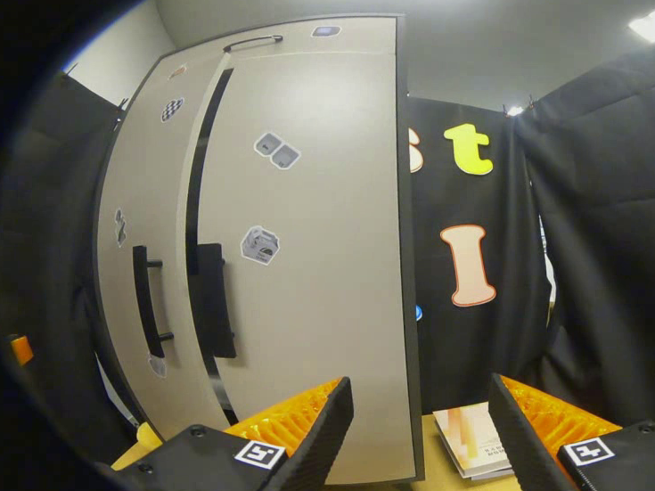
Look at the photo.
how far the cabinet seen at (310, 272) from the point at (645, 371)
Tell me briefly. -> The 3D distance between the cabinet seen at (310, 272) and the point at (645, 371) comes to 88.6 cm.
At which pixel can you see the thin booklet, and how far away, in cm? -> (476, 441), 42.7 cm
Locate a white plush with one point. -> No white plush in view, so I can't say.
